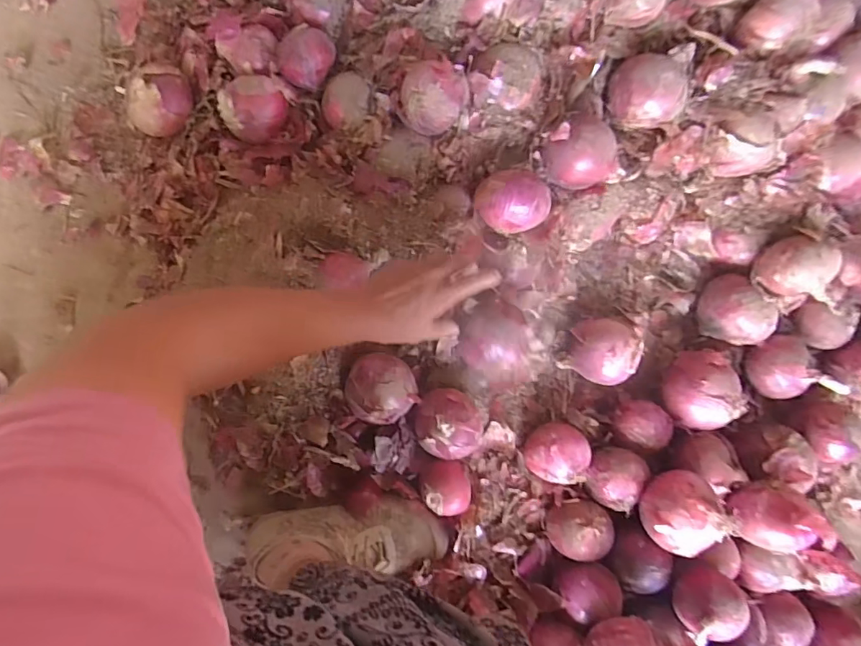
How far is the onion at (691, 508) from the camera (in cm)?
60.7
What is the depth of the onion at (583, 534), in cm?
64.7
